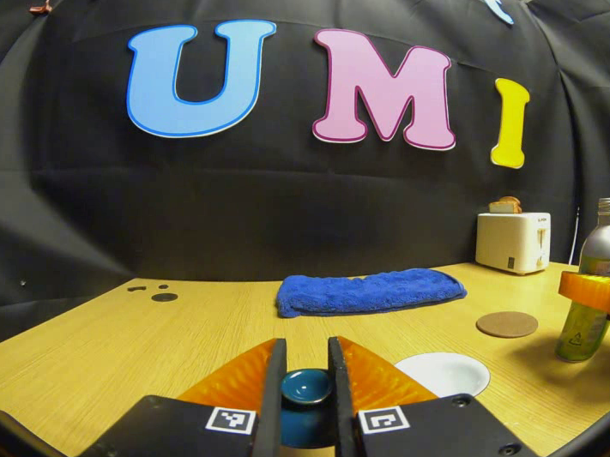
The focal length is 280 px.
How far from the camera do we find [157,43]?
1.348ft

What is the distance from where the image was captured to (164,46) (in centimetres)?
41.8

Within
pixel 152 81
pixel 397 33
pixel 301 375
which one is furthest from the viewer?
pixel 397 33

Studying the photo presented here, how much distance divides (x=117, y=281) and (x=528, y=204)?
4.009 feet

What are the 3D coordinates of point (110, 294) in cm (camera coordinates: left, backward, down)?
(42.3, -47.5, 16.9)

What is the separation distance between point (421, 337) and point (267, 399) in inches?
12.66

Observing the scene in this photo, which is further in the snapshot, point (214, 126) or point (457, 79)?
point (457, 79)

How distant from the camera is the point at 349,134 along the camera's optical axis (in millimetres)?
564

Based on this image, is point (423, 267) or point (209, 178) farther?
point (423, 267)

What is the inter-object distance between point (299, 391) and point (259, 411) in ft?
0.09

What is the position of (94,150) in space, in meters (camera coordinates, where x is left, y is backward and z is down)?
(0.469, -0.458, -0.191)

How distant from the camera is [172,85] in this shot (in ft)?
1.49

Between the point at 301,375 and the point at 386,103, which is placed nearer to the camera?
the point at 301,375

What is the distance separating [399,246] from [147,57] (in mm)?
794

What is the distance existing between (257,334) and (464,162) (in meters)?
0.67

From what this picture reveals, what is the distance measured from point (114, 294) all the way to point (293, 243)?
432 mm

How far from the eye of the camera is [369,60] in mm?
520

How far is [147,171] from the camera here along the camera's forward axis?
510 mm

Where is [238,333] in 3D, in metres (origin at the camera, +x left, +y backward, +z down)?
(0.098, -0.370, 0.176)

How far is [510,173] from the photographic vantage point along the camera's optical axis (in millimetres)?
644

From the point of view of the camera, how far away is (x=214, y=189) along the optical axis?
1.816 ft

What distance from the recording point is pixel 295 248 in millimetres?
624

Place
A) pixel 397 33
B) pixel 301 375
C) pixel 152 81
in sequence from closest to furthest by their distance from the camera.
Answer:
pixel 301 375 < pixel 152 81 < pixel 397 33
